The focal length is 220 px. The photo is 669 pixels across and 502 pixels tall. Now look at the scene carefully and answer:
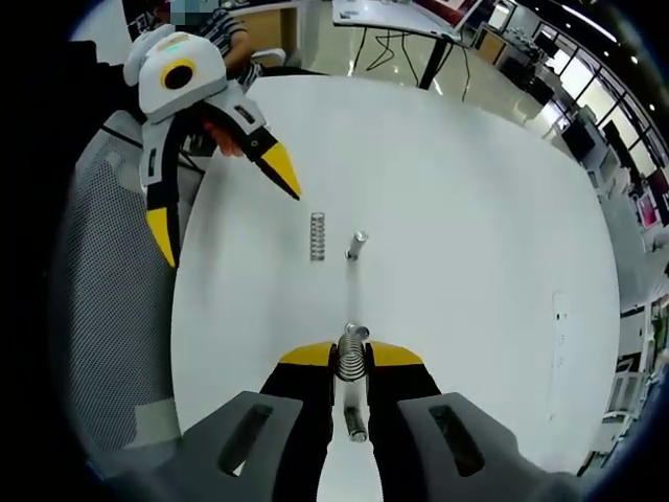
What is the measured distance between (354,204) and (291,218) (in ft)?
0.254

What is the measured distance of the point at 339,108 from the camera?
12.89 inches

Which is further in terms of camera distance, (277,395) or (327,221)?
(327,221)

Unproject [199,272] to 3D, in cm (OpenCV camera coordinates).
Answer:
(-16.9, 2.9, 22.0)

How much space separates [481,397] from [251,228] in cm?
35.7

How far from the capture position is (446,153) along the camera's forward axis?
0.313 m

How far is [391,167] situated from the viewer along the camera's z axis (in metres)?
0.288

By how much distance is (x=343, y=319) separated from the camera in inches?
8.55

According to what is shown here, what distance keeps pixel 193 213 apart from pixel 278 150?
172mm

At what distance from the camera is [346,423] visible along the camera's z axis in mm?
164

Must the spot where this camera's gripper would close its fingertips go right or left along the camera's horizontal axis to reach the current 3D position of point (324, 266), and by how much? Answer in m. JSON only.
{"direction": "left", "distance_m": 0.024}

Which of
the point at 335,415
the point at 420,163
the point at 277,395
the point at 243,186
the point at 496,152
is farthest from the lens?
the point at 496,152

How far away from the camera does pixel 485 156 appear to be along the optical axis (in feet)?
1.069

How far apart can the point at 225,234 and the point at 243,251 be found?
34 millimetres

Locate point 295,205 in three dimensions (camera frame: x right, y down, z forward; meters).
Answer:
(-0.057, -0.050, 0.257)

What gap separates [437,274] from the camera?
0.792ft

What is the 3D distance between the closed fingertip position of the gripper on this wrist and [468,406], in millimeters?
88

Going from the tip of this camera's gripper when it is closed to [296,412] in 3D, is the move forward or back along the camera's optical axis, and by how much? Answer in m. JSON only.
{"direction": "back", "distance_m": 0.076}

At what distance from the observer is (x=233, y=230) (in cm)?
24.0

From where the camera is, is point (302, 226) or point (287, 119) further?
point (287, 119)

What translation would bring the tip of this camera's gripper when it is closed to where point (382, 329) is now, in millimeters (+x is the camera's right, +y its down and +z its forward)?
(36, 23, 91)

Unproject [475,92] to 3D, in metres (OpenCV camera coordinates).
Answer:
(1.589, -1.868, 1.823)

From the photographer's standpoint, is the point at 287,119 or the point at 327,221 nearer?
the point at 327,221

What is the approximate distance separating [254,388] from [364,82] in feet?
1.780

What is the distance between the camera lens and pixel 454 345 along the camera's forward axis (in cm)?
21.4

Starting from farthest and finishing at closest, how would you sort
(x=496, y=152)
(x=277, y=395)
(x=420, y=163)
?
1. (x=496, y=152)
2. (x=420, y=163)
3. (x=277, y=395)

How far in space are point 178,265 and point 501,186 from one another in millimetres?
454
